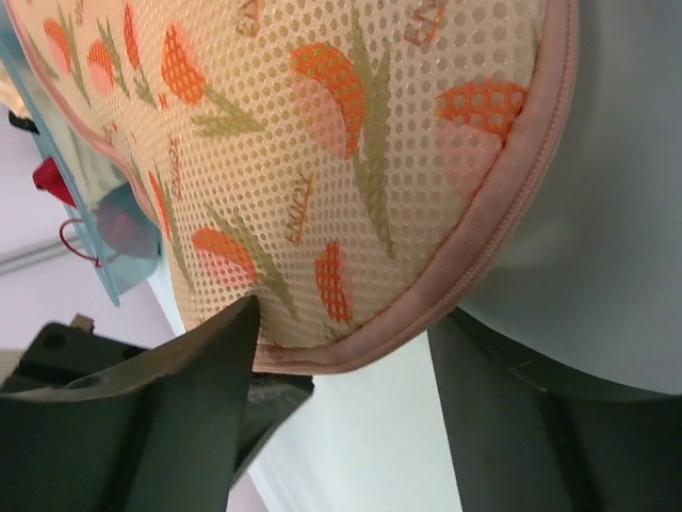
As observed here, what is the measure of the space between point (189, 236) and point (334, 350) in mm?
76

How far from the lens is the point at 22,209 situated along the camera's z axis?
699 millimetres

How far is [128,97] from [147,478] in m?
0.151

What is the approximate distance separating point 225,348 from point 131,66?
0.387 feet

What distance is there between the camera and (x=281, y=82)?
0.113 metres

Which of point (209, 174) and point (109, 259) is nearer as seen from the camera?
point (209, 174)

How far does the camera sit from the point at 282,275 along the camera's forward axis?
0.432ft

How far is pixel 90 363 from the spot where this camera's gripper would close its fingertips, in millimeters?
112

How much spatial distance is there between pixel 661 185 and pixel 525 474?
0.068 meters

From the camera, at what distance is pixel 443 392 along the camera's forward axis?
12.7 centimetres

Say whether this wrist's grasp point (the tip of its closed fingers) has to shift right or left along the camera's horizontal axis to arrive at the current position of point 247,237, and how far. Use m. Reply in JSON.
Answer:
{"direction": "left", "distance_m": 0.029}

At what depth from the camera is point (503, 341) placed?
9.8 centimetres

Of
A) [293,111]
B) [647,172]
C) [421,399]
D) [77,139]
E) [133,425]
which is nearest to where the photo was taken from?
[133,425]

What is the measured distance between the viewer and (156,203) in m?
0.176

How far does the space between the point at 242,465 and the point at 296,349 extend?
86mm

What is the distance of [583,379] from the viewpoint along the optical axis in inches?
2.94

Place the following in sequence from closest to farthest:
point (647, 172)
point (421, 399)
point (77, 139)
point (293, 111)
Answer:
point (647, 172) → point (293, 111) → point (421, 399) → point (77, 139)

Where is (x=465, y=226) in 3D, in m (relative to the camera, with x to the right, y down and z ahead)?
(0.027, -0.005, 0.088)

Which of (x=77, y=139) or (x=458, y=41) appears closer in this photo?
(x=458, y=41)

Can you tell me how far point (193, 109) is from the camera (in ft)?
0.454

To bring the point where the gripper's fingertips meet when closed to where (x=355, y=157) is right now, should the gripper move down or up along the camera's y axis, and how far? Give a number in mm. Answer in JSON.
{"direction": "up", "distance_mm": 39}

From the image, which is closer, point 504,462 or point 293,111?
point 504,462

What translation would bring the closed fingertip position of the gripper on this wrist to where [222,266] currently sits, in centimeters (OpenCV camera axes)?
(-4.1, -1.0, 0.1)

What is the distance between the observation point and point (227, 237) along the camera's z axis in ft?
0.474

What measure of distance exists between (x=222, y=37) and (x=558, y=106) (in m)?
0.092

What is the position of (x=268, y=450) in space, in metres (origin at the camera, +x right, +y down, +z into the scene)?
(-0.088, 0.254, 0.518)

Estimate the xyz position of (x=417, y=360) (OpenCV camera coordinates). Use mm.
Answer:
(35, 50, 187)
